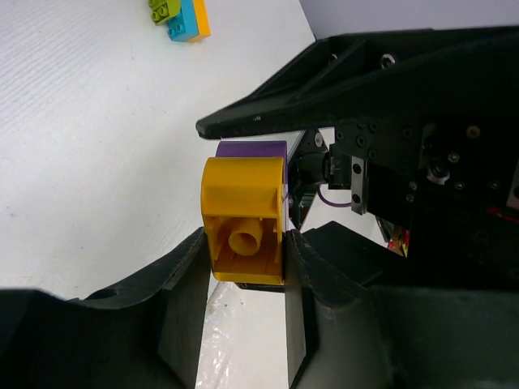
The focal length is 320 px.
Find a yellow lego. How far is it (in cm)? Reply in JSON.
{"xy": [242, 188], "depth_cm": 12.1}
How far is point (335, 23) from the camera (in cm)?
65.9
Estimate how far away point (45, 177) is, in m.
0.293
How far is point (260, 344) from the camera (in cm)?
54.2
